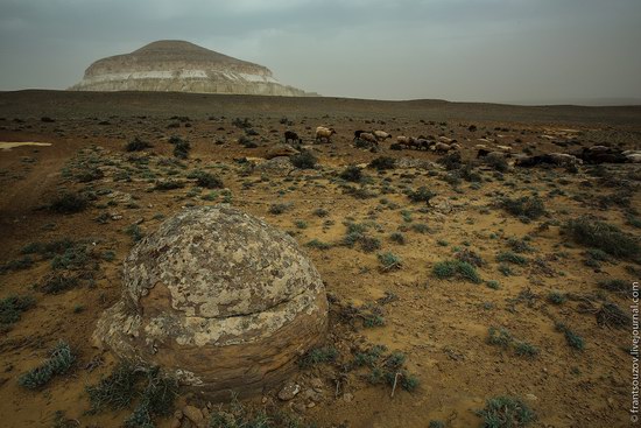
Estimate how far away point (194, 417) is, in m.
3.72
